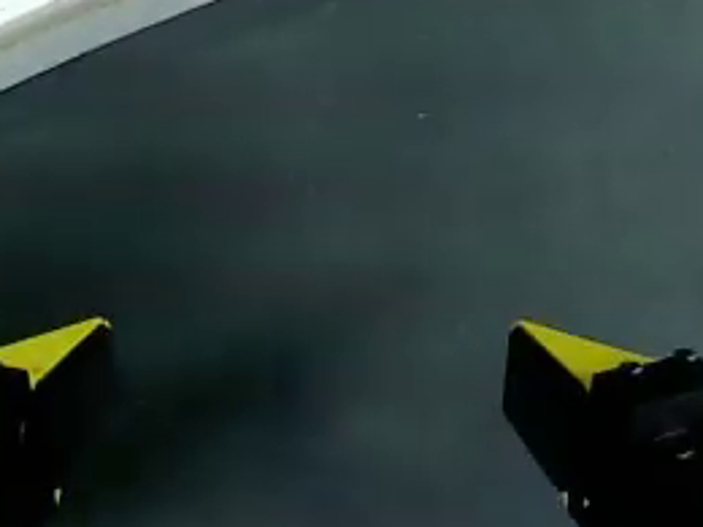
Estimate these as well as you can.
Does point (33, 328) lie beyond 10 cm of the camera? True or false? true
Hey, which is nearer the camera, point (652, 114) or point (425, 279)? Going with point (425, 279).
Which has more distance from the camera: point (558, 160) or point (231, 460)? Probably point (558, 160).
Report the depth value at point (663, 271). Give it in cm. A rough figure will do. Estimated at 27 cm.
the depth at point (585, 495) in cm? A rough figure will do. Its depth is about 8 cm.
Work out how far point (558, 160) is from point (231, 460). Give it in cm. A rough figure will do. Estimated: 19 cm.
